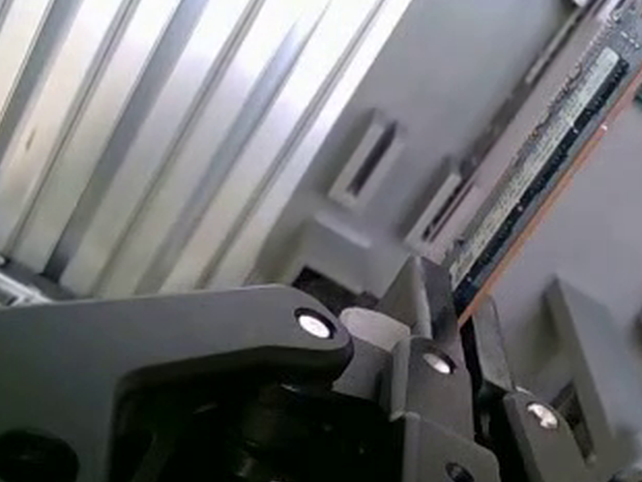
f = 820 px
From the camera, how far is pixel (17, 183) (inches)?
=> 14.5
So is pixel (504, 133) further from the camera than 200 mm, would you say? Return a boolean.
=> true
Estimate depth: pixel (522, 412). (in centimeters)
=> 11.7
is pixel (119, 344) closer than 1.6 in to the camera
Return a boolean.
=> false
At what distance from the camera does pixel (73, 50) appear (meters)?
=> 0.345
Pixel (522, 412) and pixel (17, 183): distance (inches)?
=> 11.9
